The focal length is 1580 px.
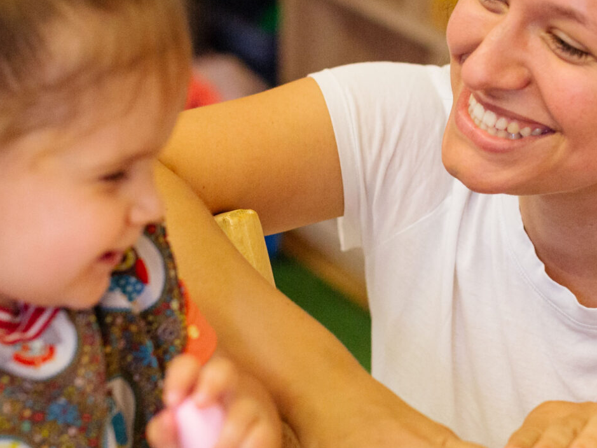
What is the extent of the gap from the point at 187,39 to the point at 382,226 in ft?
1.67

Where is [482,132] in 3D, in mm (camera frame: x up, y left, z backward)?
(65, -130, -1112)

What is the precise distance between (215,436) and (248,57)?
2.35 metres

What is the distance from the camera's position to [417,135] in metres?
1.27

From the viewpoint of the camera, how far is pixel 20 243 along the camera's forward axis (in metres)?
0.78

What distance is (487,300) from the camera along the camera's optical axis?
1.24 metres

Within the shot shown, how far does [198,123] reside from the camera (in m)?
1.22

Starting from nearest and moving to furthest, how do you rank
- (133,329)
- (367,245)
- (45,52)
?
(45,52) → (133,329) → (367,245)

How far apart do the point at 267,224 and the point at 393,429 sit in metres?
0.39

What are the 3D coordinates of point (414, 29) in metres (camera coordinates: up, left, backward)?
(0.30, -0.18, -2.41)

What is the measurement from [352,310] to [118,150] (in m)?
1.84

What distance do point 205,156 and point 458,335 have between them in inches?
9.7

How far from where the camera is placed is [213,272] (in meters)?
1.04

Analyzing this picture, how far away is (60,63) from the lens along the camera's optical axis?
2.45 ft

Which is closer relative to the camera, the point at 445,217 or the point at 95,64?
the point at 95,64

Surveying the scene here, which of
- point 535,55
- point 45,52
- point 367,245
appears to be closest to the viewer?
point 45,52

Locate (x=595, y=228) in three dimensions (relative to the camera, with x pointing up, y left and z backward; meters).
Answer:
(0.00, -0.23, -1.19)

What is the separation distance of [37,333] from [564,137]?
1.38 feet

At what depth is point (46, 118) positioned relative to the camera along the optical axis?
0.75 metres

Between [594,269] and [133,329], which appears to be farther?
[594,269]

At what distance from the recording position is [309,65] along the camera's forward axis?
284 centimetres

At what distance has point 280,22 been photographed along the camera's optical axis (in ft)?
10.00
